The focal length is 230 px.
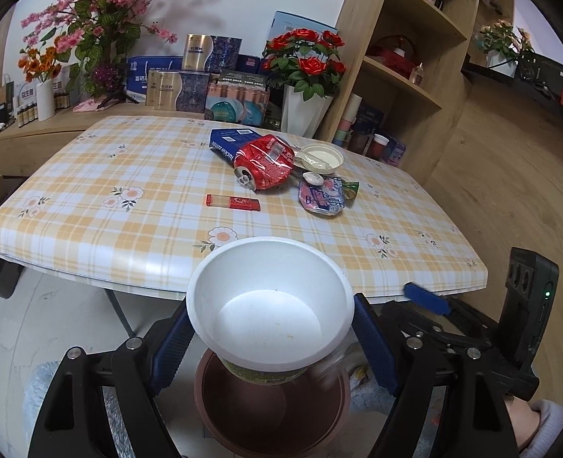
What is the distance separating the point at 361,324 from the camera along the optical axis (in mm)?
98

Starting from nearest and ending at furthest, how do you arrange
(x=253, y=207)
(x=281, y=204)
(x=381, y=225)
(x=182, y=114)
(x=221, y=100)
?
(x=253, y=207) < (x=281, y=204) < (x=381, y=225) < (x=221, y=100) < (x=182, y=114)

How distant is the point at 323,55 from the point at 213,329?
0.938 meters

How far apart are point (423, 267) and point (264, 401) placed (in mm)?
469

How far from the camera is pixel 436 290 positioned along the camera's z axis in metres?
0.370

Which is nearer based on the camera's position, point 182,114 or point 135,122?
point 135,122

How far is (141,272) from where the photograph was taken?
0.767 feet

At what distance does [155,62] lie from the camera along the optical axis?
683 mm

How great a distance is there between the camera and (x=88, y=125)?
54.5cm

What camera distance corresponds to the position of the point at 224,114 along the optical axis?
26.48 inches

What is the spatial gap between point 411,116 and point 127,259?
115.3cm

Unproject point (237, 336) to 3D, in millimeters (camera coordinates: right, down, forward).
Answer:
(-24, 59, 117)

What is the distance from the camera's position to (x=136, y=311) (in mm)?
617

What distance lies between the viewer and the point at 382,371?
0.227 feet

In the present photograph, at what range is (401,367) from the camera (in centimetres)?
6.4

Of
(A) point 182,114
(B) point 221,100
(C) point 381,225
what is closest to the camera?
(C) point 381,225

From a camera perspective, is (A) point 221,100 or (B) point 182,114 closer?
(A) point 221,100

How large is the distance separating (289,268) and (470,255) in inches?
26.37

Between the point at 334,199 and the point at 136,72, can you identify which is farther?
the point at 136,72

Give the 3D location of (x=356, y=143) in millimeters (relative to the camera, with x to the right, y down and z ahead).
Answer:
(308, -345, 861)

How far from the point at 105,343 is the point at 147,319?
17.2 centimetres

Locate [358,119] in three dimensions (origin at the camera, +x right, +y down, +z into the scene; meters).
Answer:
(0.375, -0.526, 0.980)

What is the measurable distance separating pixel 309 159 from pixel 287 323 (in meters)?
0.364
